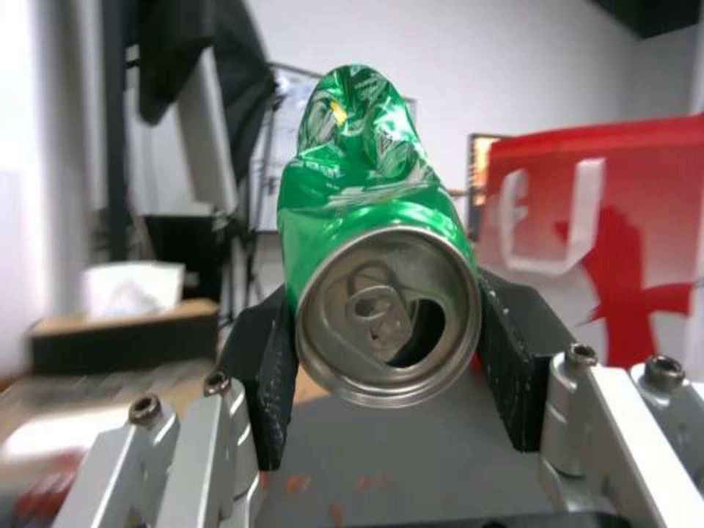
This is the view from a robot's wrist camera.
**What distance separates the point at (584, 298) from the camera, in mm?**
The point at (584, 298) sits about 453mm away.

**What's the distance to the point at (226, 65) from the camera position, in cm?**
The depth is 114.2cm.

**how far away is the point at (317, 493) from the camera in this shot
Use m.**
Estimated at 0.344m.

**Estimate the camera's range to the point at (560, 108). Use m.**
4.319m from the camera.

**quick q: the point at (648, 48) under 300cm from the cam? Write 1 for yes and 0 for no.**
0

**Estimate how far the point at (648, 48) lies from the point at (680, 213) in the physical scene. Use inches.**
Roughly 245.5in.

